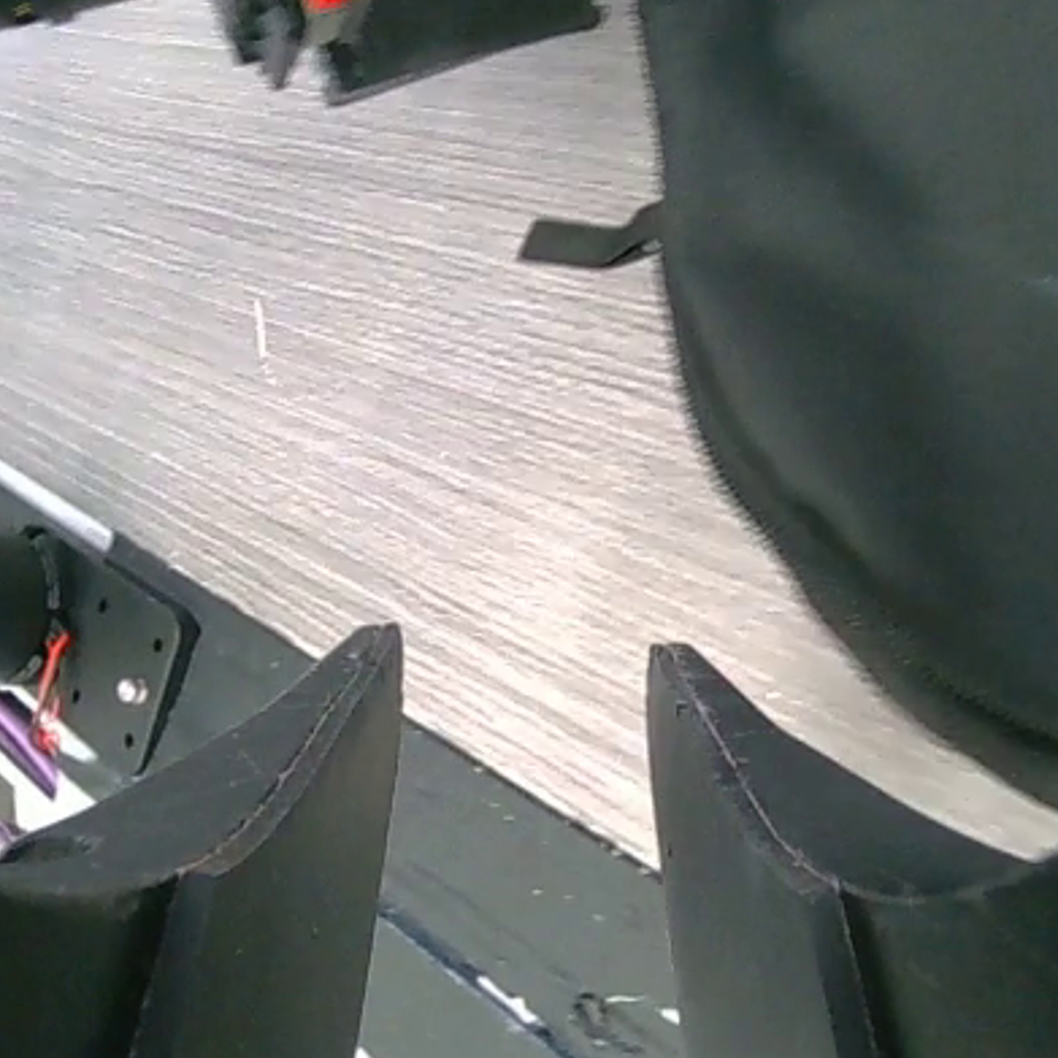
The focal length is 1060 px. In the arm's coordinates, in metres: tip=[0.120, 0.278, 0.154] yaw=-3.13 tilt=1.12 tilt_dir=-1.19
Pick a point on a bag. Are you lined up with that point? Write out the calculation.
Bag: pixel (1032, 166)
Spot straight below the gripper: (865, 669)
Error right in the picture ≈ 0.053 m
Error up in the picture ≈ 0.093 m
Picture right, in the arm's axes = (cos(yaw), sin(yaw)) = (cos(-3.13), sin(-3.13)) = (-1.000, -0.012)
Picture up, in the arm's axes = (-sin(yaw), cos(yaw)) = (0.012, -1.000)
Move = error right · picture right + error up · picture up = 0.053 · (-1.000, -0.012) + 0.093 · (0.012, -1.000) = (-0.052, -0.094) m
Goal = tip + move = (0.120, 0.278) + (-0.052, -0.094) = (0.068, 0.184) m
Distance to move = √((-0.052)² + (-0.094)²) = 0.107 m
Lined up (within 0.02 m)? 0.107 ≥ 0.02, so no
